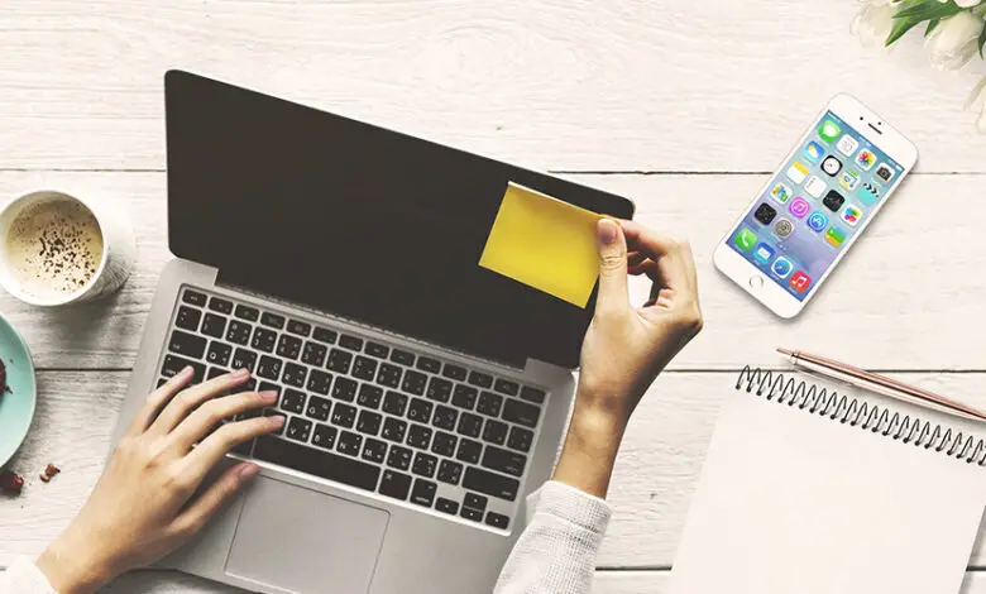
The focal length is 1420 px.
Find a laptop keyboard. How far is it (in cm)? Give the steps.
Position in the image: (367, 410)
Endpoints: (170, 330), (522, 470)
Size in pixels = sqrt((522 - 170)**2 + (470 - 330)**2) = 379 px
Real size ~ 26.9 cm
Depth = focal length * real size / size in pixels = 1420 * 26.9 / 379 = 100.8 cm
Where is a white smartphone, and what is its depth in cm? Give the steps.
Position in the image: (814, 206)
Endpoints: (748, 292), (882, 120)
Size in pixels = sqrt((882 - 748)**2 + (292 - 120)**2) = 218 px
Real size ~ 16.4 cm
Depth = focal length * real size / size in pixels = 1420 * 16.4 / 218 = 106.8 cm
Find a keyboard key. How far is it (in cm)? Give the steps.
Position in the image: (317, 463)
Endpoints: (254, 446), (378, 478)
Size in pixels = sqrt((378 - 254)**2 + (478 - 446)**2) = 128 px
Real size ~ 9.1 cm
Depth = focal length * real size / size in pixels = 1420 * 9.1 / 128 = 101.0 cm
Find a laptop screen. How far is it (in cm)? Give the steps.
Position in the image: (359, 223)
Endpoints: (170, 143), (590, 314)
Size in pixels = sqrt((590 - 170)**2 + (314 - 143)**2) = 453 px
Real size ~ 31.3 cm
Depth = focal length * real size / size in pixels = 1420 * 31.3 / 453 = 98.1 cm
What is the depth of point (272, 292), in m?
0.999
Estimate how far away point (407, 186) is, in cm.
96.0
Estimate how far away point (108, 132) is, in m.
1.062
